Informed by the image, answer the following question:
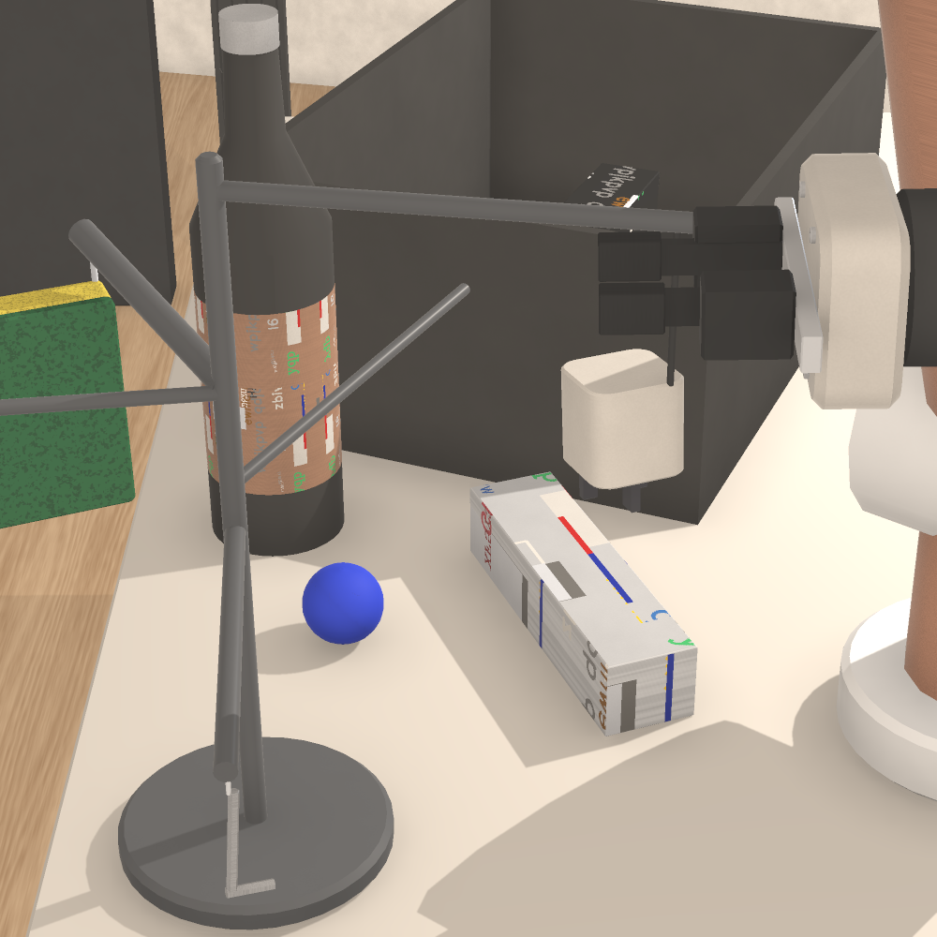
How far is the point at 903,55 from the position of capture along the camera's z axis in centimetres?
79.7

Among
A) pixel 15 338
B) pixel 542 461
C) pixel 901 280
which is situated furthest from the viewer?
pixel 542 461

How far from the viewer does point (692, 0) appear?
4.028m

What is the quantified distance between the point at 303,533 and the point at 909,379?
1.261 feet

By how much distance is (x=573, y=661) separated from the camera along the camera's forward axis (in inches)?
42.32

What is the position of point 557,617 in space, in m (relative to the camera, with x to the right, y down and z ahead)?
(0.045, 0.075, 1.086)

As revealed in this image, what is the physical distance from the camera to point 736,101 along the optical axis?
1520mm

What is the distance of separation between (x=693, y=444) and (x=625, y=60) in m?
0.439

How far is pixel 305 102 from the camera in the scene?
166.21 inches

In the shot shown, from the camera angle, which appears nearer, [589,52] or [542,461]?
[542,461]

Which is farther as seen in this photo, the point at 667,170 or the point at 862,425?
the point at 667,170

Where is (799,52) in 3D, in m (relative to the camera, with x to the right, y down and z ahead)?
(0.230, -0.288, 1.484)

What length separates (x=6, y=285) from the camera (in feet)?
11.162

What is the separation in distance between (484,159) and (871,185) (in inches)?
39.28

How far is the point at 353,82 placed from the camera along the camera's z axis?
1372 mm

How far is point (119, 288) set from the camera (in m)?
0.898

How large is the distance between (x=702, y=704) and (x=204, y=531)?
316 millimetres
